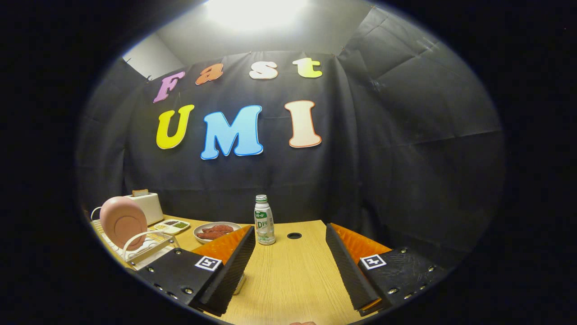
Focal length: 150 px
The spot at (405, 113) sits 40 centimetres from the camera.
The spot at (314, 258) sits 33 centimetres from the camera.
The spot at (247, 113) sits 68 centimetres from the camera.
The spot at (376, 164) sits 56 centimetres from the camera.
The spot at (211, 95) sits 67 centimetres from the camera.
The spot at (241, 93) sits 69 centimetres from the camera.
